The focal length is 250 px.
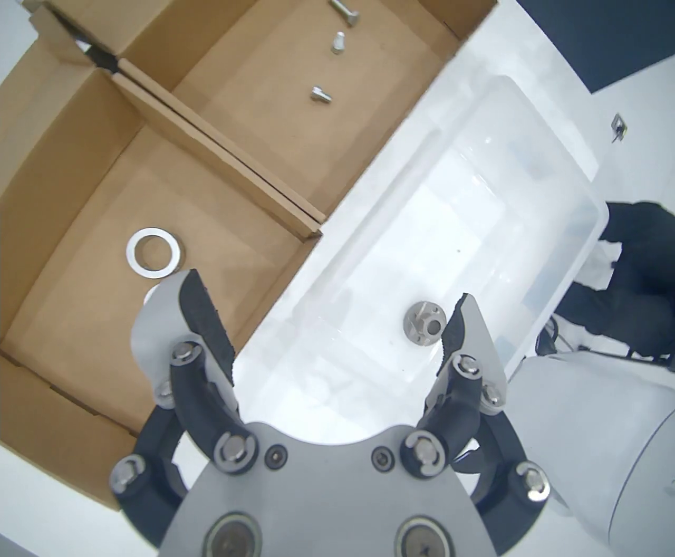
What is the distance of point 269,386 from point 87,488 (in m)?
0.184

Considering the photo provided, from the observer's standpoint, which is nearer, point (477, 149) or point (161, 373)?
point (161, 373)

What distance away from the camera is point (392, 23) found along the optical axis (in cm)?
28.1

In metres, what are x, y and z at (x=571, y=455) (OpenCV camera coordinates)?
(0.301, 0.215, 0.281)

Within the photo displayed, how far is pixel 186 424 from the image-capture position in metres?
0.066

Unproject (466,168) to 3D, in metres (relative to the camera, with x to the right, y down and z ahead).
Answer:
(0.177, -0.146, 0.317)

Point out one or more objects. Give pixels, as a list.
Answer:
- clear tray [600,210]

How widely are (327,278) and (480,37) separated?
0.379m

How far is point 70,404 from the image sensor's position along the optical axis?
24.1 centimetres

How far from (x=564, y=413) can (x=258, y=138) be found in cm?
51.6

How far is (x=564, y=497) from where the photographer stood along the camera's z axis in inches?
10.94

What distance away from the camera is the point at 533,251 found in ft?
1.144

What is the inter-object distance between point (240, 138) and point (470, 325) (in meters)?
0.280

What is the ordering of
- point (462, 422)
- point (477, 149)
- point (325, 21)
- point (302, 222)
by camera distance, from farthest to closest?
point (477, 149)
point (325, 21)
point (302, 222)
point (462, 422)

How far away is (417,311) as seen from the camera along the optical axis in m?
0.305

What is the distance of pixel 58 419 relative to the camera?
0.224 meters

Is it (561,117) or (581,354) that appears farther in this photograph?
(581,354)

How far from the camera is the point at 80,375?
0.821 feet
